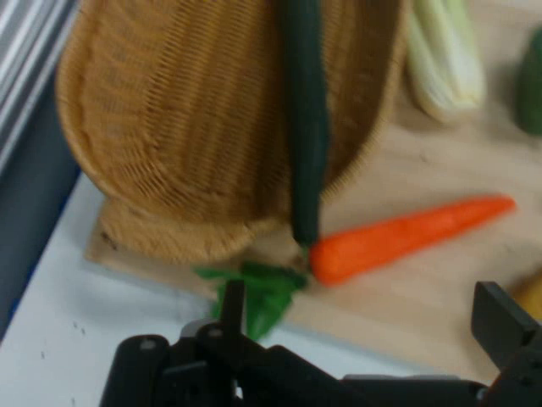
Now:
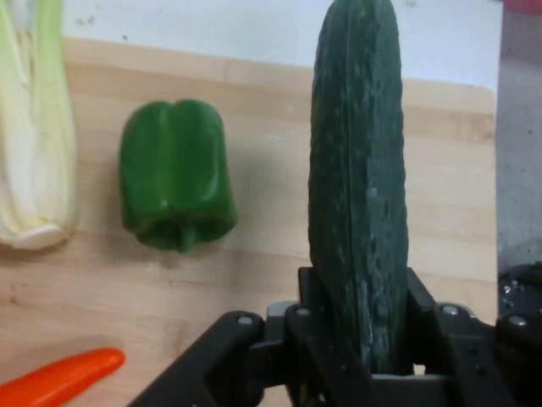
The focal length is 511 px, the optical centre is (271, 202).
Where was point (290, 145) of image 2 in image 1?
out of view
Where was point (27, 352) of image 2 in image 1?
[432, 193]
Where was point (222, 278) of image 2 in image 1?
out of view
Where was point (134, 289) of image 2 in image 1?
[509, 162]
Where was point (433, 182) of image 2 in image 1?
out of view
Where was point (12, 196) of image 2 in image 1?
[452, 79]
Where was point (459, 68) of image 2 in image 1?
out of view
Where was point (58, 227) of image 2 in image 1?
[478, 105]
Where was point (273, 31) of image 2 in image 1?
out of view
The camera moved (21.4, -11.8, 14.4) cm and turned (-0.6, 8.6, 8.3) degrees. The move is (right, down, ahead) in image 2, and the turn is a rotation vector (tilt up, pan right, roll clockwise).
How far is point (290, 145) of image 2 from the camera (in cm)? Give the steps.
Same point in image 1: out of view, so can't triangulate
Depth ~ 34.8 cm
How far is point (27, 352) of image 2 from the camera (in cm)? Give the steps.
Same point in image 1: (432, 193)
Lens distortion: small
With the camera's turn undone = (432, 193) rotated by (0.6, -8.6, -8.3) degrees = (348, 171)
Disparity in x = 348 - 27 = 321 px
Pixels from centre = 348 - 271 = 77 px
Depth = (focal length * move right - pixels from centre * move ahead) / disparity = (511 * 21.4 - 77 * 14.4) / 321 = (10935.4 - 1108.8) / 321 = 9826.6 / 321 = 30.6 cm
